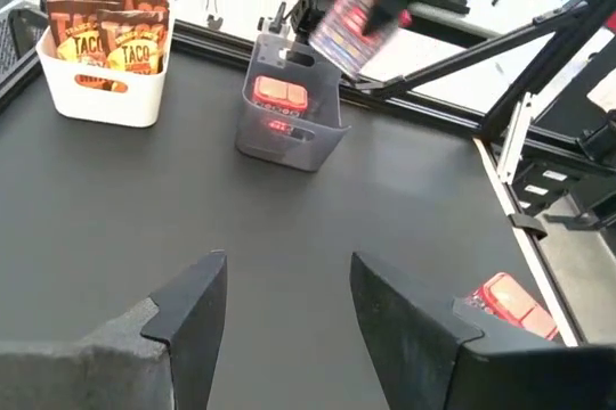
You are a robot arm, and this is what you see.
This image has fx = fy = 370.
### How far left/right must the TCP travel to sit in line with the white bin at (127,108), in centimetres?
16.4 cm left

### is the orange-brown sachet at (134,30) more right than the gripper fingers
Write 1 for yes and 0 for no.
0

### Given the wrist camera frame, should the end effector be moved up or down to point directly at the white bin?
up

### remaining gripper advance to the orange-brown sachet at (134,30), in centimetres?
37.0 cm

